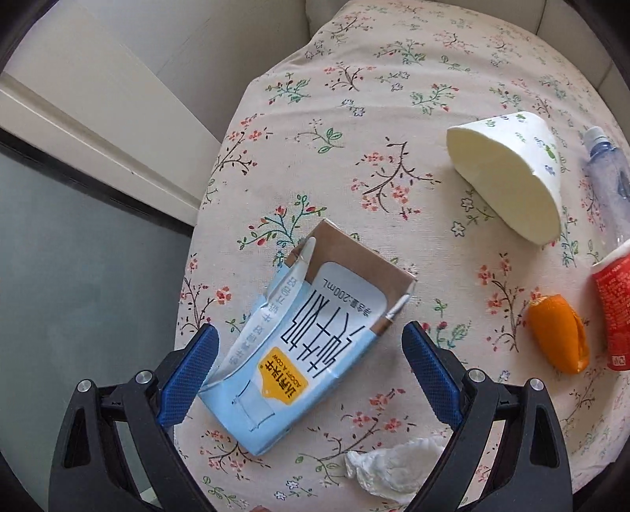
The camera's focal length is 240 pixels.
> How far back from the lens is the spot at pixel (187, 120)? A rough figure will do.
144 millimetres
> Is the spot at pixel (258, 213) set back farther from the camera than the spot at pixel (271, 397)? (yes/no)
yes
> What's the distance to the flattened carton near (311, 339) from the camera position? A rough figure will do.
108 millimetres
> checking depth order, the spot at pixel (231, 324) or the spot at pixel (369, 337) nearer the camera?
the spot at pixel (369, 337)
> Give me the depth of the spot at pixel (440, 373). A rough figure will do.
73 millimetres
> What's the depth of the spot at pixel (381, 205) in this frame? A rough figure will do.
137 millimetres
